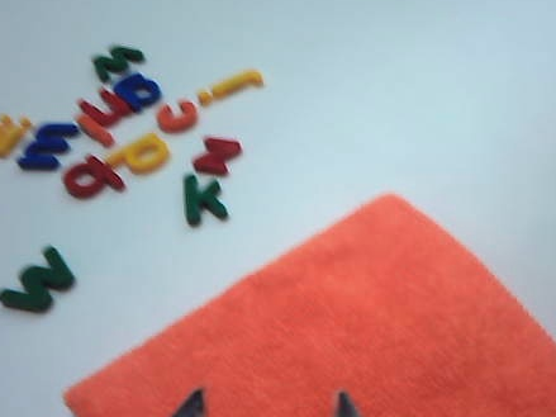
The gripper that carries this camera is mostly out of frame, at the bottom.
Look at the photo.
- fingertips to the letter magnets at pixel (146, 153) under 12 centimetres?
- no
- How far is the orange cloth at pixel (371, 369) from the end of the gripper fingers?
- around 12 centimetres
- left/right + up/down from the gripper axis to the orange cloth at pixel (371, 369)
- 3 centimetres to the right; 8 centimetres down
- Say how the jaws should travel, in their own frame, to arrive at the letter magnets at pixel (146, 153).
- 9 centimetres to the left; 6 centimetres down; 23 centimetres forward
